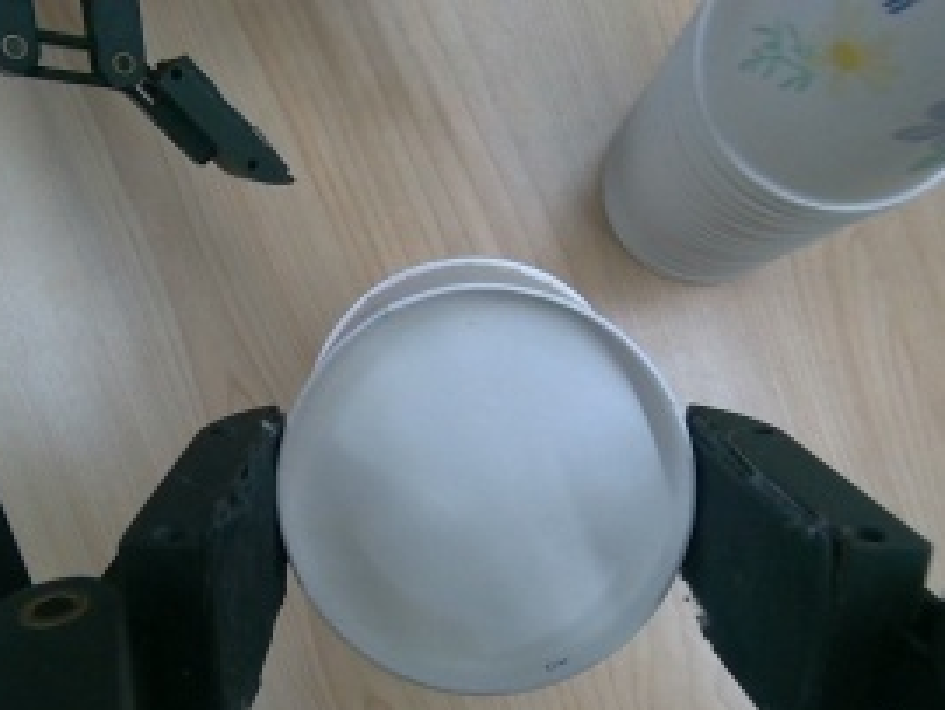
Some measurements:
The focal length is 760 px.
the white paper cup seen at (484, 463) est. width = 0.050 meters
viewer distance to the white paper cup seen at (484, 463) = 0.091 meters
